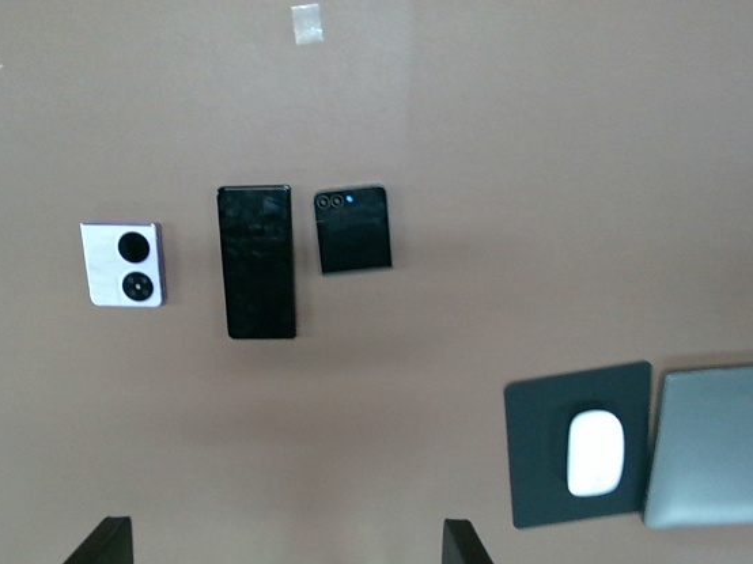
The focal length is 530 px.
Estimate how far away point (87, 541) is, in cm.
13.4
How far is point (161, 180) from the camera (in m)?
0.510
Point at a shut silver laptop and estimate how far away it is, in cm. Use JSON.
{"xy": [702, 441], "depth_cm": 59.9}
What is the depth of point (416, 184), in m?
0.508
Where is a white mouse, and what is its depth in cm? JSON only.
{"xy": [597, 451], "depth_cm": 59.5}
